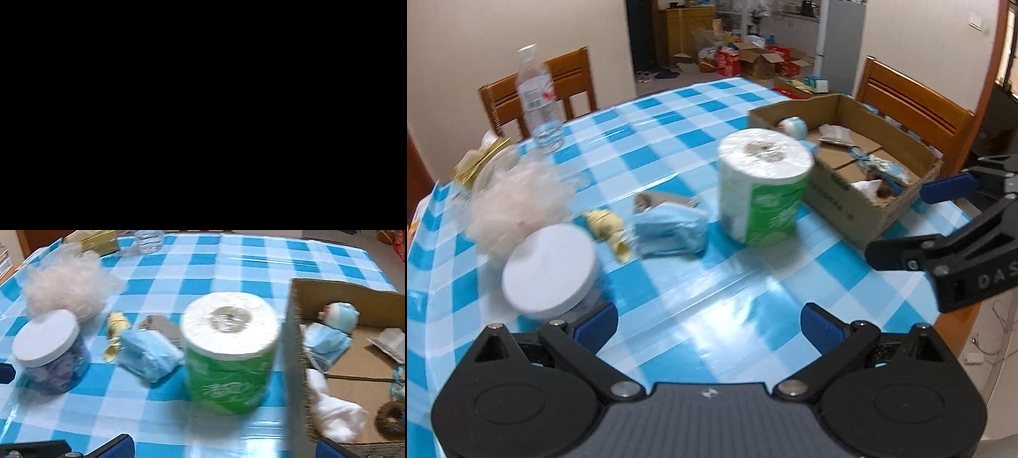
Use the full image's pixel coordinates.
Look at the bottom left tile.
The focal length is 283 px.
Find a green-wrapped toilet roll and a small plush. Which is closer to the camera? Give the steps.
Green-wrapped toilet roll: at (230, 356), depth ≈ 24.1 cm
Small plush: at (342, 312), depth ≈ 35.8 cm
Depths: 24.1 < 35.8
Closer to the camera: green-wrapped toilet roll
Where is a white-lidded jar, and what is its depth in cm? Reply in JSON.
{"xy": [49, 356], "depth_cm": 27.9}
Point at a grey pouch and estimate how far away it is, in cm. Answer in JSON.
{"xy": [395, 343], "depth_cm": 34.4}
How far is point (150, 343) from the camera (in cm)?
33.2
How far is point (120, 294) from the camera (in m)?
0.472
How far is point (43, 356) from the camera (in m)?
0.275
